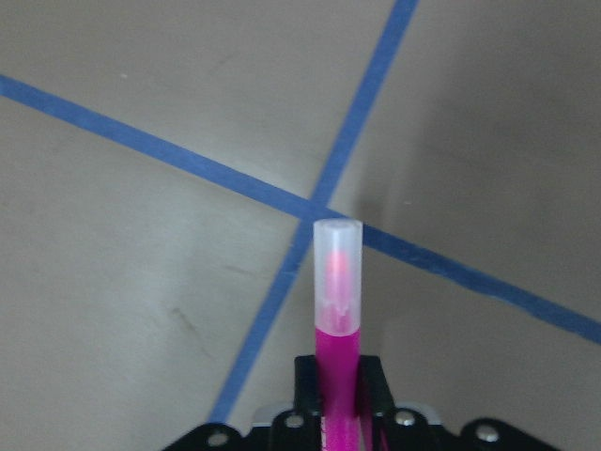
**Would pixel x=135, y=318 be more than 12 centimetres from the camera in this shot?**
Yes

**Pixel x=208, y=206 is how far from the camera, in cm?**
About 22.1 centimetres

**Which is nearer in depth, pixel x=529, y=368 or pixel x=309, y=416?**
Pixel x=309, y=416

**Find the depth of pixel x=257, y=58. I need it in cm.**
About 21.0 centimetres

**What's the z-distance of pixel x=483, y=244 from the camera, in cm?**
About 21.5 centimetres

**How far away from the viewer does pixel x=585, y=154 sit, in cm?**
About 20.7 centimetres

